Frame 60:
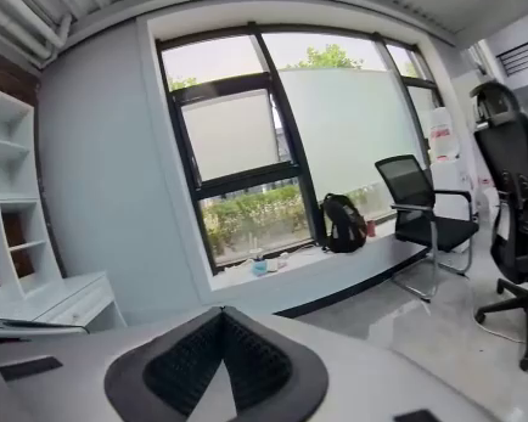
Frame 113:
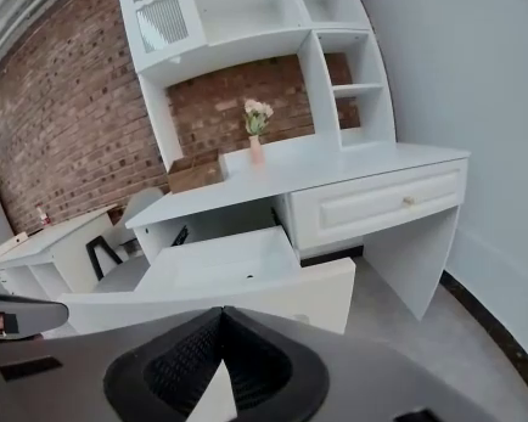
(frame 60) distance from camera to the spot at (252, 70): 1442 mm
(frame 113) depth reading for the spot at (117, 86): 736 mm
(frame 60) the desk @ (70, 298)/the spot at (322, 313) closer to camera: the desk @ (70, 298)
